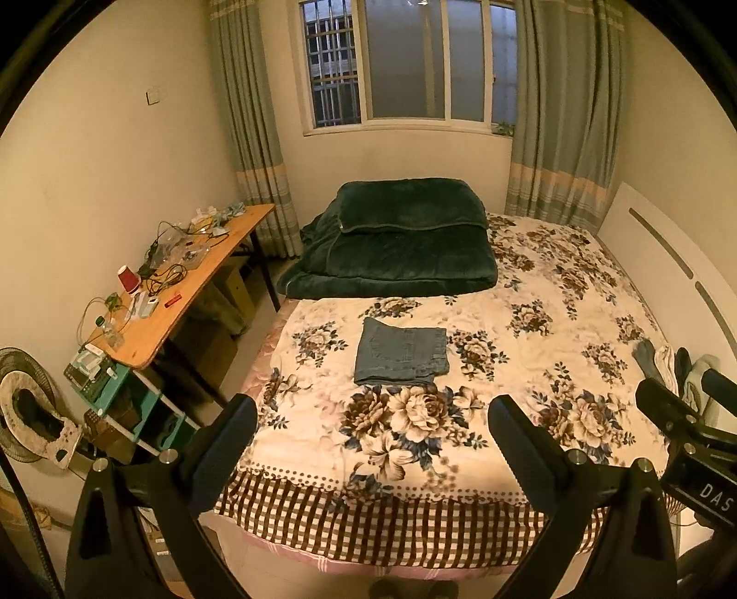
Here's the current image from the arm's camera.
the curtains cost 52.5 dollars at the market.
(1) Out of the floral bed cover at pixel (529, 349) and the spot at (534, 416), which is closer in?
Solution: The spot at (534, 416).
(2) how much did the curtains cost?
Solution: they cost 52.5 dollars.
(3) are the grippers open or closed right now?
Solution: they look open.
(4) Tell me the distance from the camera to the spot at (359, 269).
Solution: 42.7 inches.
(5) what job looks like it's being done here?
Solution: folding clothes on a bed
(6) Which one is more distant from the lens: the spot at (526, 189) or the spot at (575, 280)?
Solution: The spot at (526, 189).
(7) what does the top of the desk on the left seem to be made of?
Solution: wood, or something wood-look
(8) Checking: how far is the folded dark green quilt at pixel (395, 240) from the cluttered wooden desk at pixel (184, 286)?
Solution: 35.4 inches.
